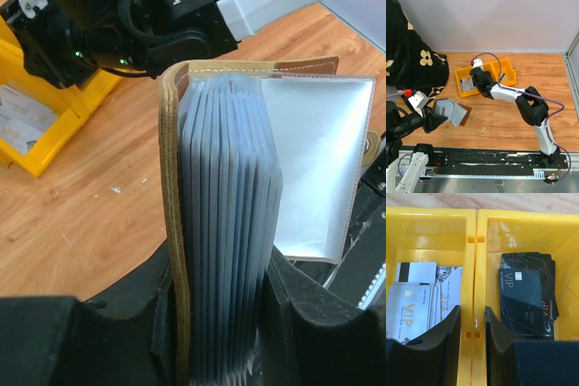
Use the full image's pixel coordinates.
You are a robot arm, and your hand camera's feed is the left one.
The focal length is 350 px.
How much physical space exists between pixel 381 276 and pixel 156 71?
0.426 metres

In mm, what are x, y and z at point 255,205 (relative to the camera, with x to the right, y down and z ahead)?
(14, 3, 75)

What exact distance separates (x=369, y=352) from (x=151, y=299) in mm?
47

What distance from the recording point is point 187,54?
12.63 inches

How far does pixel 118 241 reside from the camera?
1.549 feet

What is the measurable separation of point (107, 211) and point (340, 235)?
376 millimetres

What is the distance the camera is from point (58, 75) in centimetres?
40.7

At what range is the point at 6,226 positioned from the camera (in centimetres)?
46.3

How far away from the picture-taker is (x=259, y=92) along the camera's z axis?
107 mm

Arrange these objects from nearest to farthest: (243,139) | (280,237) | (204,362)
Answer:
(243,139) < (204,362) < (280,237)

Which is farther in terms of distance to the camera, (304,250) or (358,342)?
(304,250)

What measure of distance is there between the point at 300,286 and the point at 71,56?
375 millimetres

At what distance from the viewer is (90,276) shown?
1.472 ft

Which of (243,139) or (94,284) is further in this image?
(94,284)

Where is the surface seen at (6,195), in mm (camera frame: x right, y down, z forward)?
(-244, 4, 480)

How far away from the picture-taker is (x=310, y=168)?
15.0 cm

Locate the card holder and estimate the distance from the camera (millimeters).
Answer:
(226, 185), 72 millimeters

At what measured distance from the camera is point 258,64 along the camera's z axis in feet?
0.429
